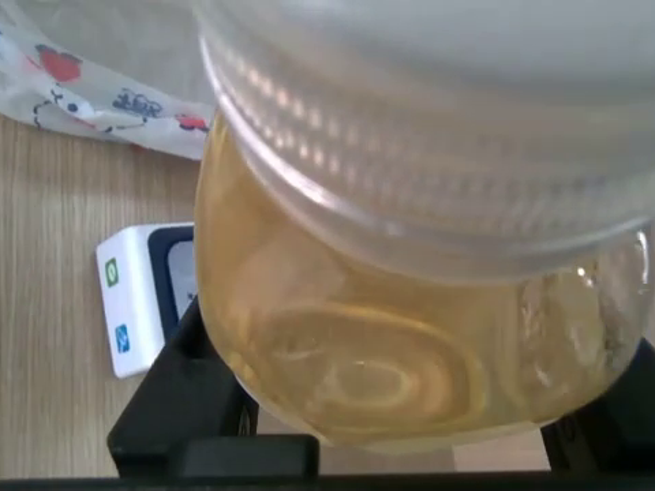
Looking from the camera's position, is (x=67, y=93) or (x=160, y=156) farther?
(x=160, y=156)

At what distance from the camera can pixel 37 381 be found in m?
0.28

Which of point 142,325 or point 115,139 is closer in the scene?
point 142,325

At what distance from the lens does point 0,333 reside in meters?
0.28

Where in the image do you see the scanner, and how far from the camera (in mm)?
(133, 295), 290 mm

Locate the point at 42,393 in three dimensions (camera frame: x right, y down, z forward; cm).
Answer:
(-17.6, 9.2, 28.2)

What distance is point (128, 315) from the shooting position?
0.29m

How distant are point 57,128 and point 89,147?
2.5cm

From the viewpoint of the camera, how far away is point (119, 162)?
1.180 feet

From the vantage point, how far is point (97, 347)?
309mm

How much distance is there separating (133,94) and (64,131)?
70 mm

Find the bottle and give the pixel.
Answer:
(427, 314)

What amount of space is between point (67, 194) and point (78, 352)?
113 mm

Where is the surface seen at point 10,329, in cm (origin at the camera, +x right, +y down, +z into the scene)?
(-19.5, 5.2, 28.1)

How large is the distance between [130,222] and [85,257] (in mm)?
43

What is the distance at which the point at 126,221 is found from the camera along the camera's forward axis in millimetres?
349

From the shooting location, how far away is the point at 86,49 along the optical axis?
1.195ft

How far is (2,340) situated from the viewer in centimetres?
27.7
